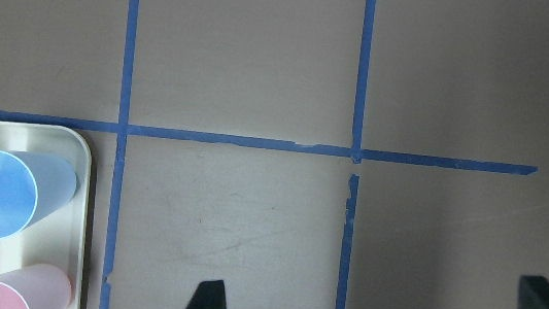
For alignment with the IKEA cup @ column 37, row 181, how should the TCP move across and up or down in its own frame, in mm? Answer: Move the gripper 267 mm to the left and 26 mm down.
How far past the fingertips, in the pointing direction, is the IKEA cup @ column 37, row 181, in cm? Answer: I'd say 24.4 cm.
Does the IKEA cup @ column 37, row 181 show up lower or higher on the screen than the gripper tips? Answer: In the picture, the IKEA cup @ column 37, row 181 appears higher than the gripper tips.
